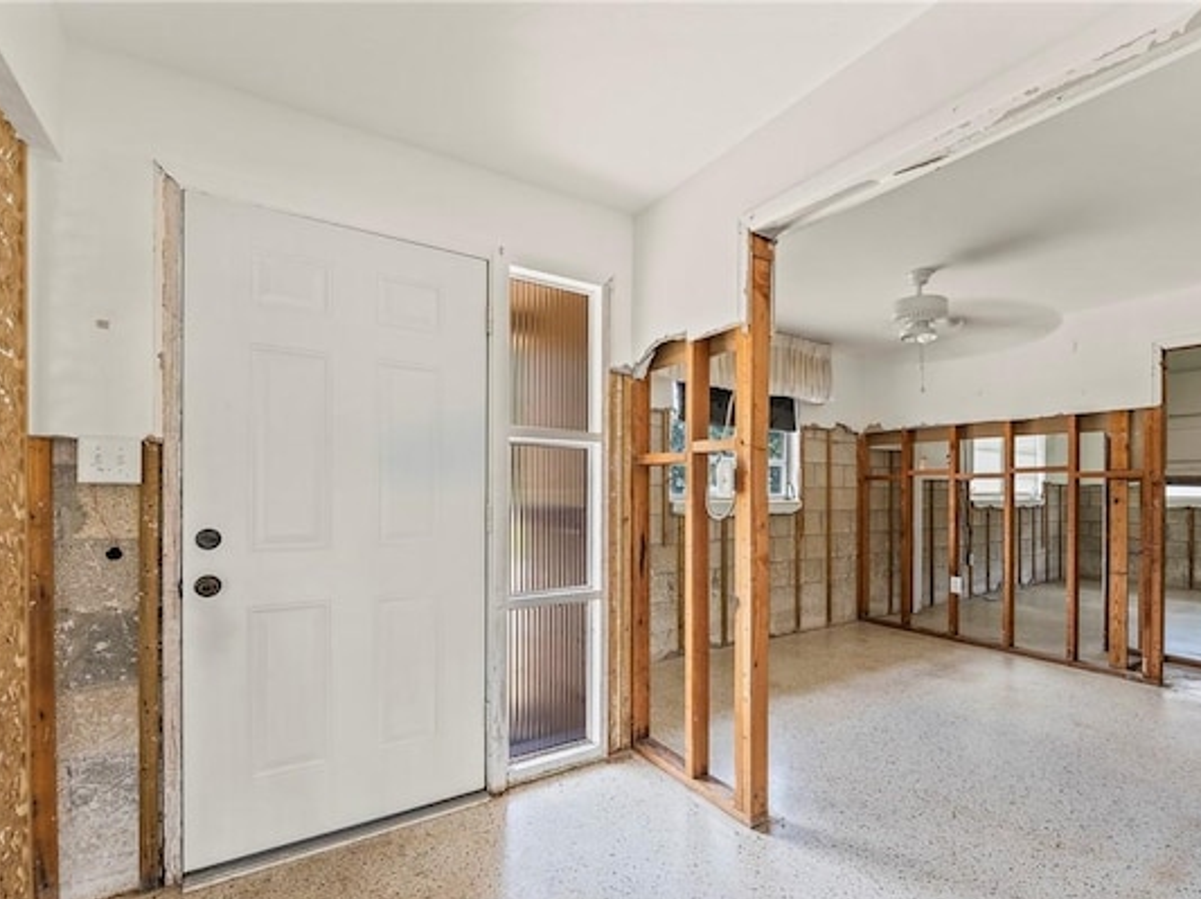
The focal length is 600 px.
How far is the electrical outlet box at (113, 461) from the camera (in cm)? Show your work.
Opposite edges: (76, 460), (141, 460)
True span ≈ 19.0 cm
Span in the image = 141 - 76 = 65 px
Depth = focal length · true span / span in the image = 600 · 19.0 / 65 = 175.4 cm
